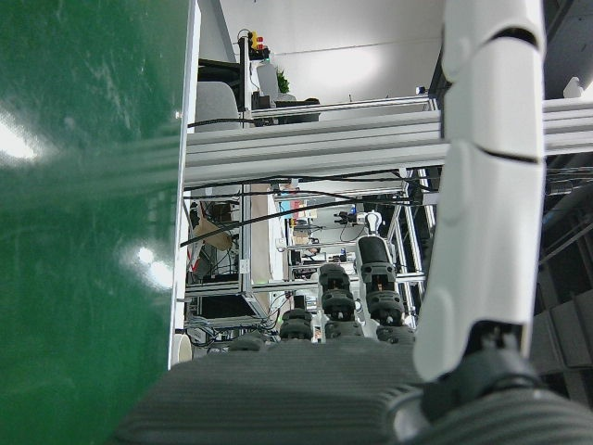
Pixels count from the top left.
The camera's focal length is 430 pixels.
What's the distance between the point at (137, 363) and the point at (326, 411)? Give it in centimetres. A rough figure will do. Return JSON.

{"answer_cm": 21}

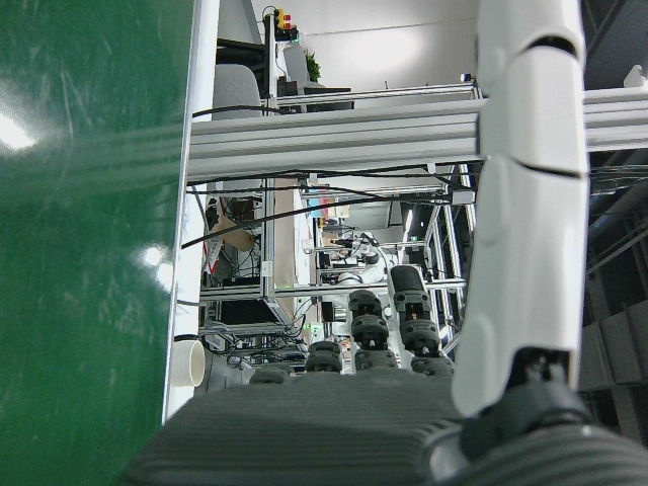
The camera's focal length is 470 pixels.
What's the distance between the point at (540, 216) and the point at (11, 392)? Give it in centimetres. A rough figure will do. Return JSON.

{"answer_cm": 18}

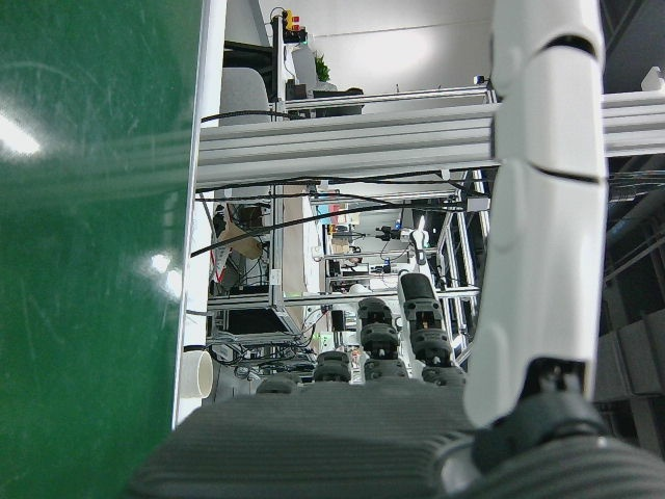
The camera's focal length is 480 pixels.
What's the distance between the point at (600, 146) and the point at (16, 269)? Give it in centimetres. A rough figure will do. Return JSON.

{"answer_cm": 18}

